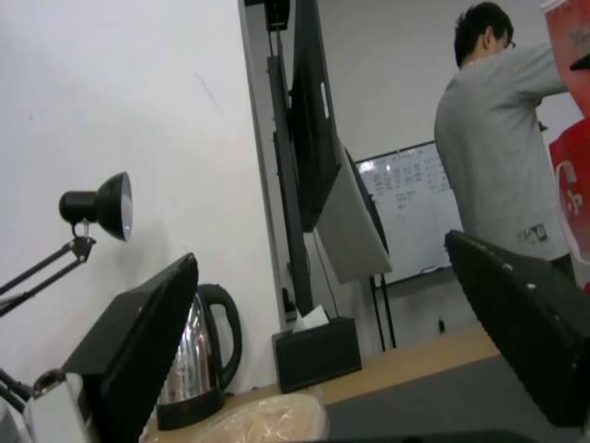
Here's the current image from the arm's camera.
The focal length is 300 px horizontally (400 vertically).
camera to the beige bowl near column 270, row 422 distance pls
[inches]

That's 14.2 in.

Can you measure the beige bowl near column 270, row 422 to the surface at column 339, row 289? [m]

~2.810 m

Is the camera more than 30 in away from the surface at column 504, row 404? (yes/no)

No.

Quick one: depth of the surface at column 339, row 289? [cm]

310.7 cm or so.

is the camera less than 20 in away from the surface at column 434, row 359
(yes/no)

No.

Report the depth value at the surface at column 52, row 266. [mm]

Looks like 758 mm.

